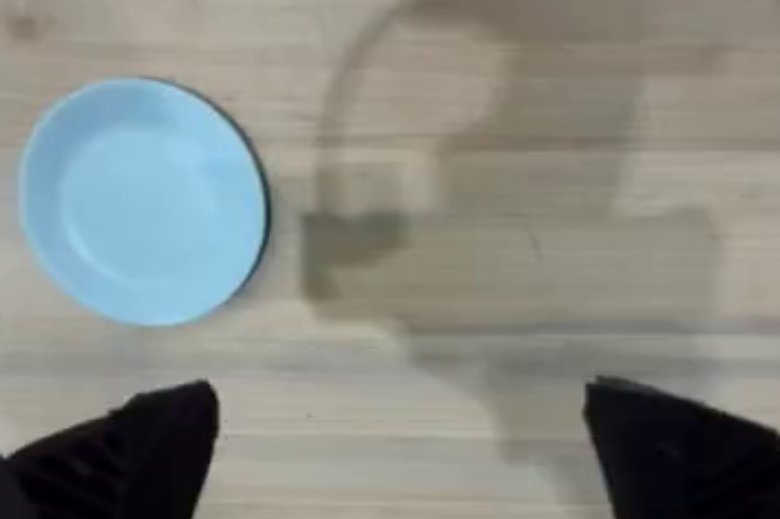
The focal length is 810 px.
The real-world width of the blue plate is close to 11.7 cm.
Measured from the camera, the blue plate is 37.8 cm away.
